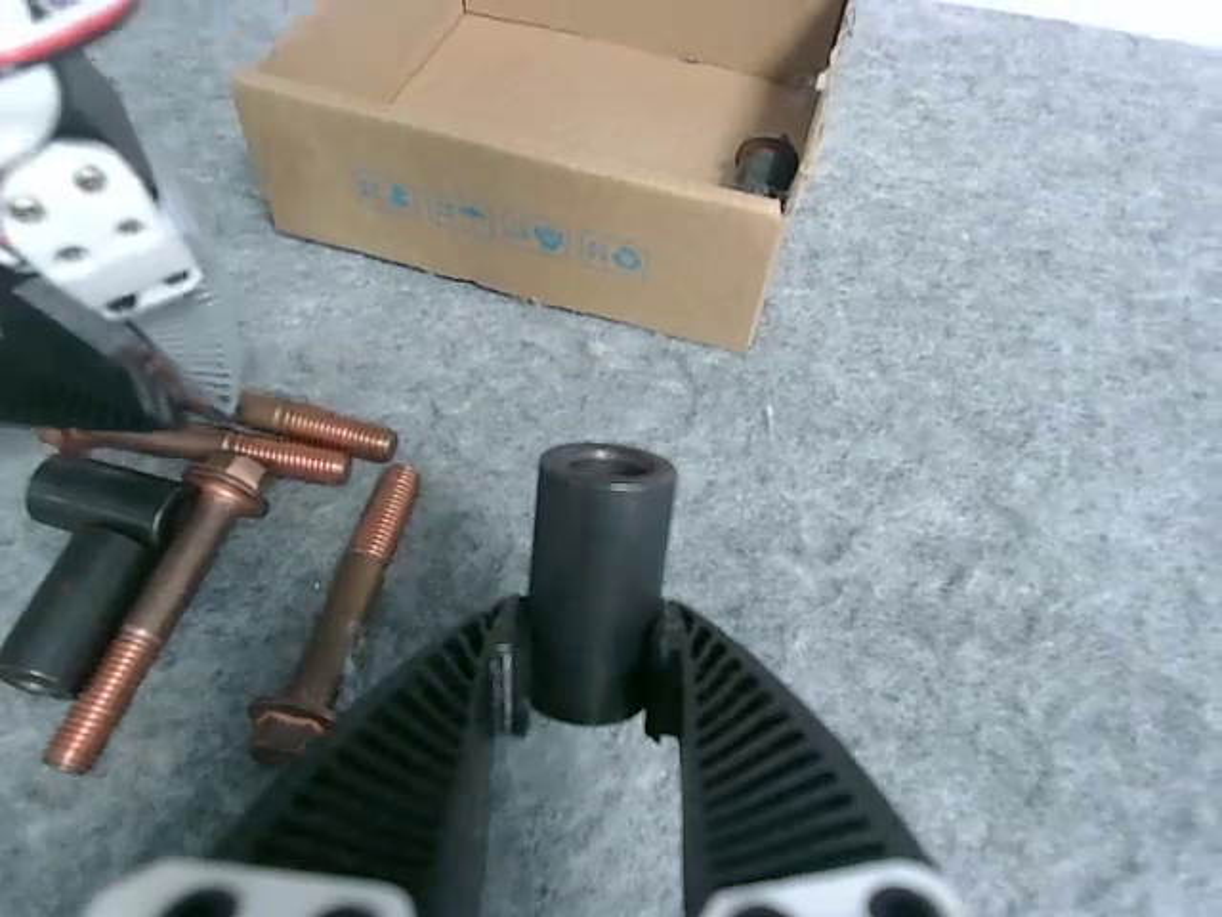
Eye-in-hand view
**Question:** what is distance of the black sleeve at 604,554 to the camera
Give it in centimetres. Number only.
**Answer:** 11

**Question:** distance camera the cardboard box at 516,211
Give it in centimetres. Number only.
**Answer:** 23

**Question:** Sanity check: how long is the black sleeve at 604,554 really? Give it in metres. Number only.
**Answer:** 0.04

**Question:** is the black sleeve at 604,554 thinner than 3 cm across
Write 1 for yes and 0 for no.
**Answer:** 1

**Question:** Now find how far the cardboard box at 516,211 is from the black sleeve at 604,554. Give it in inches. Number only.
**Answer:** 6

